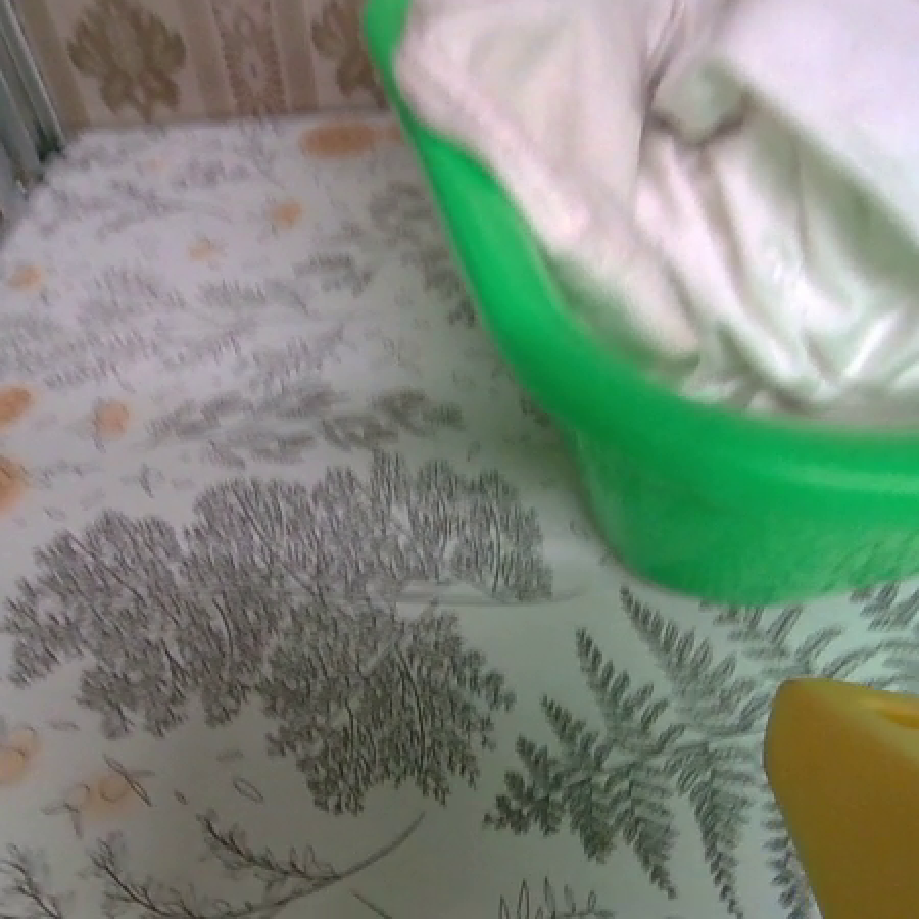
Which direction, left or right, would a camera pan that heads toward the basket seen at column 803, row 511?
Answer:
right
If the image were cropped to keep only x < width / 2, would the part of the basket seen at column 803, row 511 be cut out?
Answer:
yes
